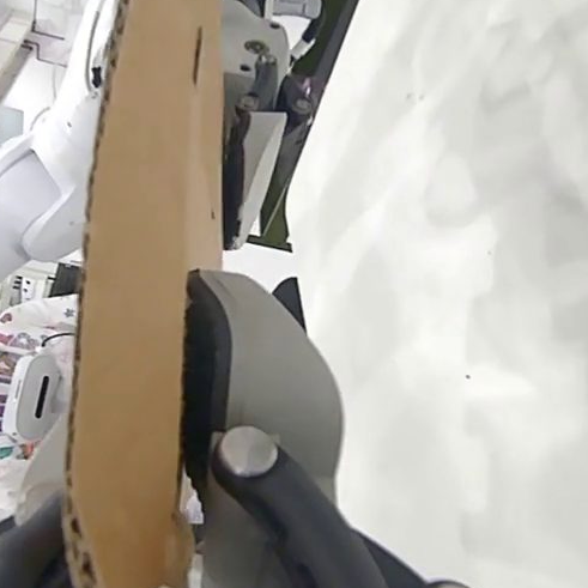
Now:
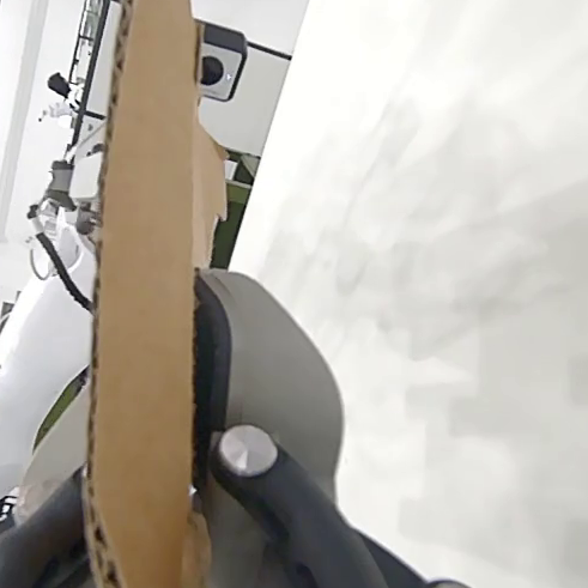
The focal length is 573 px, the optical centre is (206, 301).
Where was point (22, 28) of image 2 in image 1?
out of view
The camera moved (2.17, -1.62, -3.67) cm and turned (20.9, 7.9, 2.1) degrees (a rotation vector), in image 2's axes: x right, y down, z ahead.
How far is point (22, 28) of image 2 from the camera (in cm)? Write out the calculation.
In image 1: out of view, so can't triangulate
Depth by eye ≈ 549.9 cm
